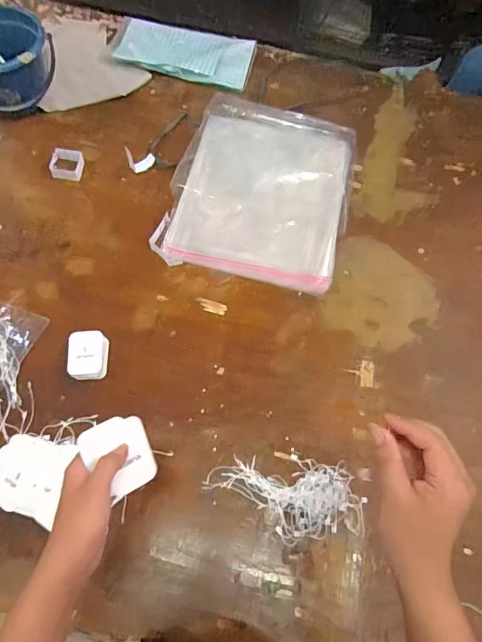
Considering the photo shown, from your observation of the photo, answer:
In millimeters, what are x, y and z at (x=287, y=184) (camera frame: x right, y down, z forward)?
(91, -267, 841)

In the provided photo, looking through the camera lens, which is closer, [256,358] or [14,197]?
[256,358]

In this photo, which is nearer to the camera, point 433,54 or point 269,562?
point 269,562

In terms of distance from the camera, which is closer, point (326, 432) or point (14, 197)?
point (326, 432)

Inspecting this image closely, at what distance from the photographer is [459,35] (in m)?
1.592

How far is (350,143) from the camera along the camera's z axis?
0.878 meters

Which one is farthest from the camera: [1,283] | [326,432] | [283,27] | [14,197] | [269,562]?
[283,27]

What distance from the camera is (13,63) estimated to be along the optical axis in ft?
2.572

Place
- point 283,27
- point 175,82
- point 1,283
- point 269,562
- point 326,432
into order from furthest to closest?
1. point 283,27
2. point 175,82
3. point 1,283
4. point 326,432
5. point 269,562

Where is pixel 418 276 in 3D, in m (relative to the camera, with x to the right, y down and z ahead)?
(0.329, -0.083, 0.800)

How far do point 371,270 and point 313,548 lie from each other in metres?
0.472

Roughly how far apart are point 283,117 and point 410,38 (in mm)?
1203

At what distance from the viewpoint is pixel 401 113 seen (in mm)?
962

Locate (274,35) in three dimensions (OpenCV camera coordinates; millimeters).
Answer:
(155, -1306, 1967)

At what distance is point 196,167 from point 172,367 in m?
0.412

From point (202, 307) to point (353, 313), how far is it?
26.1cm

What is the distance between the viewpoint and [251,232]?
0.809 meters

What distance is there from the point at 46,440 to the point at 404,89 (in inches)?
41.60

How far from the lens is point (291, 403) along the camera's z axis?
674 mm

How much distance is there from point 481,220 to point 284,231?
1.308 feet

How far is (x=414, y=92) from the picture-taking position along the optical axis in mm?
1005

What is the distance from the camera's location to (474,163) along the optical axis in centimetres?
91.4

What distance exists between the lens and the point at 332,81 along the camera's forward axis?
100.3cm
